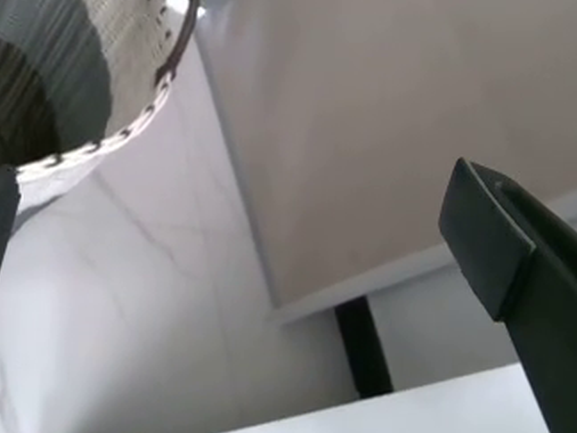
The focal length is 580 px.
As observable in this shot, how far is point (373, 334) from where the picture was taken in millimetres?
1315

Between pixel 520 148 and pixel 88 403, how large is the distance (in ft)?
2.691

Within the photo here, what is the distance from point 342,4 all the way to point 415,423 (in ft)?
3.173

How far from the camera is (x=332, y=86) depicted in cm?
122.0

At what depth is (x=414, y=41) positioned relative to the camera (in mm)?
1131

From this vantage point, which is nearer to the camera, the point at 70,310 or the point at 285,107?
the point at 70,310

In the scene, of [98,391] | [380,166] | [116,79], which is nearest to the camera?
[116,79]

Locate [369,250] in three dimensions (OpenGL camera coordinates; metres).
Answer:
(0.152, -0.065, -1.170)

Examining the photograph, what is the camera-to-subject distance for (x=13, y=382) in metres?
0.780

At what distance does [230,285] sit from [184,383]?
0.803ft

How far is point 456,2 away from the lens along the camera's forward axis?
3.566 ft

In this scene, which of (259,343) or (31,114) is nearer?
(31,114)

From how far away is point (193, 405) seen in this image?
3.306 feet

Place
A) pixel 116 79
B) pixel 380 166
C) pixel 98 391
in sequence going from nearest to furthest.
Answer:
1. pixel 116 79
2. pixel 98 391
3. pixel 380 166

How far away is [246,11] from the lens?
4.361 feet

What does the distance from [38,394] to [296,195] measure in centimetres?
66.8

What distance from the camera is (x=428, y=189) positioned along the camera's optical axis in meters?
1.113

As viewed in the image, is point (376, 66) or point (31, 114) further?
point (376, 66)

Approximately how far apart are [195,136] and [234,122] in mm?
128

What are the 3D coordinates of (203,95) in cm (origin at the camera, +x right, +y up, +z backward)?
(-20.0, 28.4, -132.2)

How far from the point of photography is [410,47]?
1132mm

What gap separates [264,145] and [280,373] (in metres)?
0.495

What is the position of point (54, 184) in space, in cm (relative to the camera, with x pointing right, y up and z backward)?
(-21.2, 2.9, -49.3)
